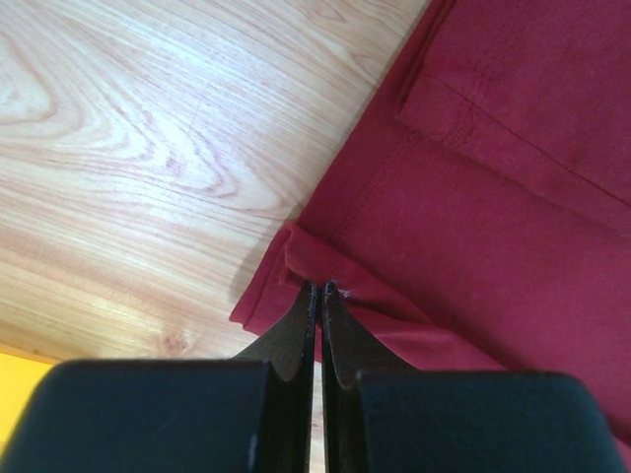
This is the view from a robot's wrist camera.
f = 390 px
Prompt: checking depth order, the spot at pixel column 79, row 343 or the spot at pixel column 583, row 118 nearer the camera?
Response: spot at pixel column 583, row 118

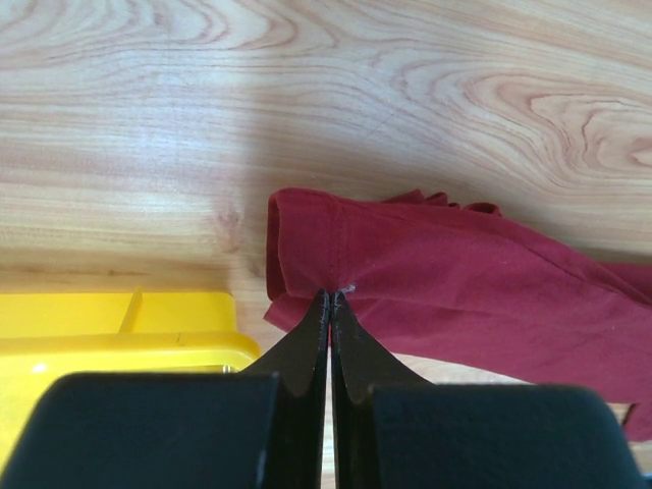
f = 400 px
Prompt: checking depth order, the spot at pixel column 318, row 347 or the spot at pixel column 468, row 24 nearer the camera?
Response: spot at pixel column 318, row 347

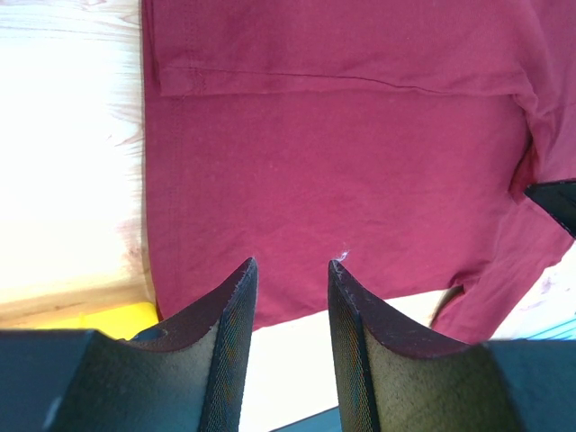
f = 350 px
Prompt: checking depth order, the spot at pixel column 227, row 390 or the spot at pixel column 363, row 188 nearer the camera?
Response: spot at pixel column 227, row 390

